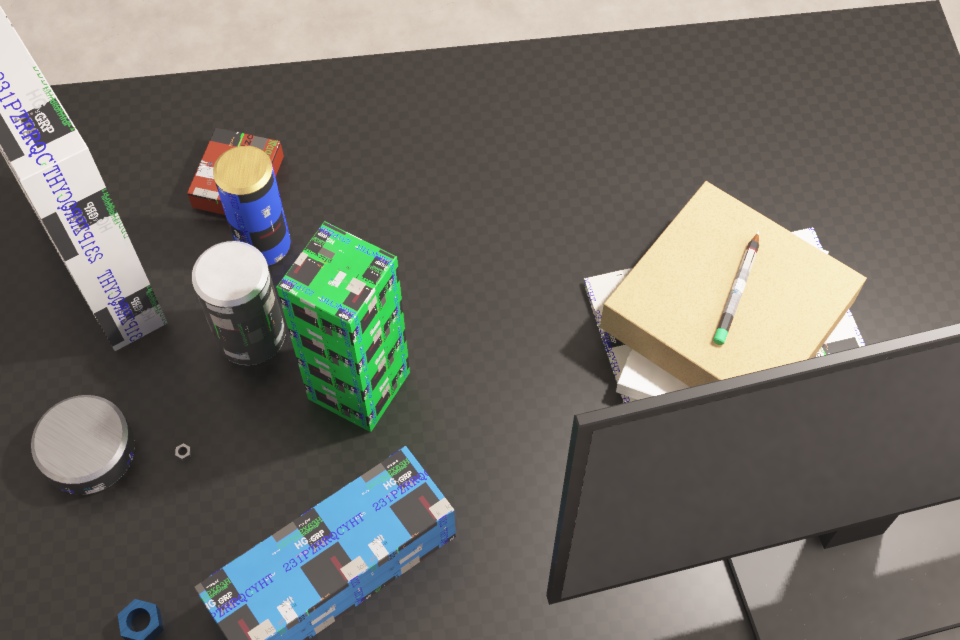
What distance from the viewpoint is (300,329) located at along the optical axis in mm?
1060

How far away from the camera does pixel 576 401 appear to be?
1.197 metres

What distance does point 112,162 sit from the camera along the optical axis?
1323 mm

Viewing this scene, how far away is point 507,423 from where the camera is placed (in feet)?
3.892

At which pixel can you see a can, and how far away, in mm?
(83, 444), 1139 mm

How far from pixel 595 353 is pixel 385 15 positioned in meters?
1.521

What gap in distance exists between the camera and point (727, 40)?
55.02 inches

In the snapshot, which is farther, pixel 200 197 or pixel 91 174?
pixel 200 197

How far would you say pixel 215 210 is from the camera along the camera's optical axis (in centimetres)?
128.9

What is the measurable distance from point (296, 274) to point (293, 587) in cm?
25.2

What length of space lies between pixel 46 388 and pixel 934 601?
0.814 meters

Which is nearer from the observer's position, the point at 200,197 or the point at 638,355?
the point at 638,355

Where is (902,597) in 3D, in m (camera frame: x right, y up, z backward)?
(0.359, -0.236, -1.099)

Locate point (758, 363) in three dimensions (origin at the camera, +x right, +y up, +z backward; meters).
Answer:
(0.243, -0.038, -1.129)

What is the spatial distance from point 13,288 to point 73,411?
17.5 centimetres

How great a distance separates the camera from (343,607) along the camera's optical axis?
1086mm

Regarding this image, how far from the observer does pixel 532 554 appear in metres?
1.128

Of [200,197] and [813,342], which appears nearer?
[813,342]
